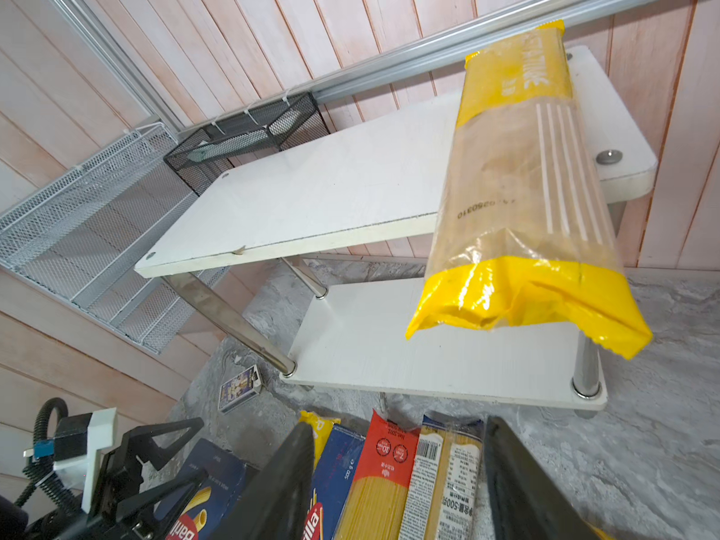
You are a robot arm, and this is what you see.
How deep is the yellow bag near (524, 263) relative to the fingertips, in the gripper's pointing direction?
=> 4.0 cm or so.
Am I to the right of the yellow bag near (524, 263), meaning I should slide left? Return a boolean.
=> false
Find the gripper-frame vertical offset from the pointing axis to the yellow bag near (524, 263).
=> It's 3.7 cm up in the gripper's frame.
